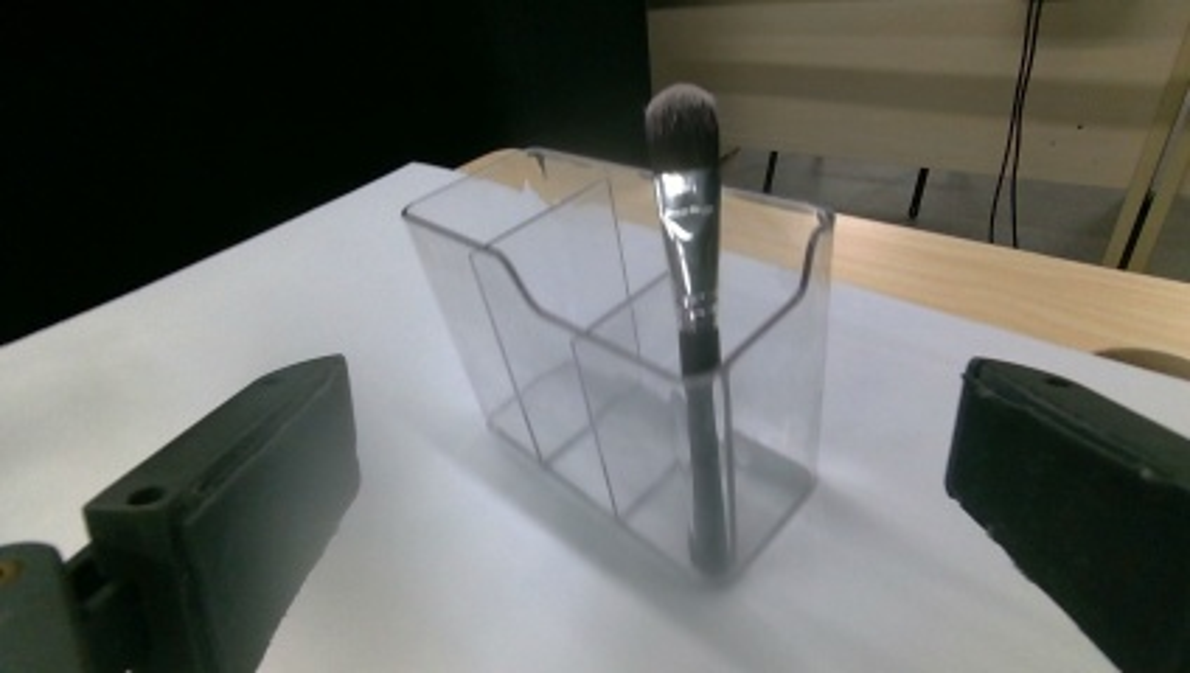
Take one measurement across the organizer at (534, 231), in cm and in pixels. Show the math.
Actual span ≈ 12.9 cm
Edges: (449, 326), (819, 405)
Span in the image = √((819 - 449)² + (405 - 326)²) = 378 px
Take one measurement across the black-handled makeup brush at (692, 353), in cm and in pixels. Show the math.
Actual span ≈ 14.1 cm
Edges: (680, 85), (702, 569)
Span in the image = √((702 - 680)² + (569 - 85)²) = 484 px
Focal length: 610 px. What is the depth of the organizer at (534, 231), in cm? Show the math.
Distance from the camera = focal length × actual span / span in the image = 610 × 12.9 / 378 = 20.8 cm
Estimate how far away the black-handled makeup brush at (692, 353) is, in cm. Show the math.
Distance from the camera = focal length × actual span / span in the image = 610 × 14.1 / 484 = 17.8 cm
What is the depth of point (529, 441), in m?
0.231
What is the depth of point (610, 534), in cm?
20.6
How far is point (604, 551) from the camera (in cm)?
20.1
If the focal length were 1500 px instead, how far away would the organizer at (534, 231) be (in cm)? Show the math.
Distance from the camera = focal length × actual span / span in the image = 1500 × 12.9 / 378 = 51.2 cm
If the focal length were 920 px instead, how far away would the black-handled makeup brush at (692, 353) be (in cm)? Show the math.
Distance from the camera = focal length × actual span / span in the image = 920 × 14.1 / 484 = 26.8 cm
